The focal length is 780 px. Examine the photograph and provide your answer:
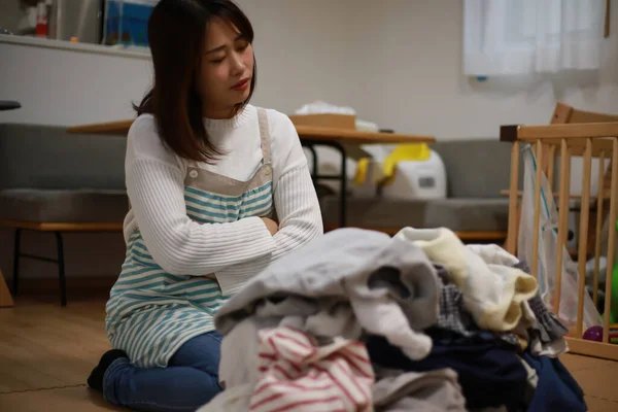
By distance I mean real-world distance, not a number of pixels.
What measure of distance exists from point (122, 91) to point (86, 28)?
0.36 meters

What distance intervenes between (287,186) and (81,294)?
2151 millimetres

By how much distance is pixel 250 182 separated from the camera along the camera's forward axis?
5.25 feet

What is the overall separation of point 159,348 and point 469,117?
2959 mm

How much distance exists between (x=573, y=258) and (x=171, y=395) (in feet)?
7.82

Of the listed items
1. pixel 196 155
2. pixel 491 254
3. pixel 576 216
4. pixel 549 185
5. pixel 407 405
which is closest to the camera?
pixel 407 405

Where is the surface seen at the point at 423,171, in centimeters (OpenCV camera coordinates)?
(54, -16, 369)

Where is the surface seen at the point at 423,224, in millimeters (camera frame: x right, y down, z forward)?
(494, 78, 3352)

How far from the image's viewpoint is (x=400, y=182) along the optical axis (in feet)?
12.0

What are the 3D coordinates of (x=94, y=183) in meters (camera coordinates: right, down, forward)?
(-1.00, -0.10, 3.64)

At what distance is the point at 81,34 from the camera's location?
379 cm

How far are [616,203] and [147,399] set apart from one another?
1.40 meters

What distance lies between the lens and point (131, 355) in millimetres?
1513

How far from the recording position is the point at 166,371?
140 cm

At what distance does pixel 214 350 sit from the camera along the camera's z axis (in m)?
1.41

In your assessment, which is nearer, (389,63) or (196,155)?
(196,155)

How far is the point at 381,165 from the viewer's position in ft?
12.4

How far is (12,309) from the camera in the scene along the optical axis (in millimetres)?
2945

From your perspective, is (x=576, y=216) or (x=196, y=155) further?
(x=576, y=216)

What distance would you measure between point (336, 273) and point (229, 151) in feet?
2.22

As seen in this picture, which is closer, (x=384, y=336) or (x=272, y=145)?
(x=384, y=336)

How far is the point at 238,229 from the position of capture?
149 centimetres

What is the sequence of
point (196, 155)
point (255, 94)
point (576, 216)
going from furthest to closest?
point (255, 94) → point (576, 216) → point (196, 155)
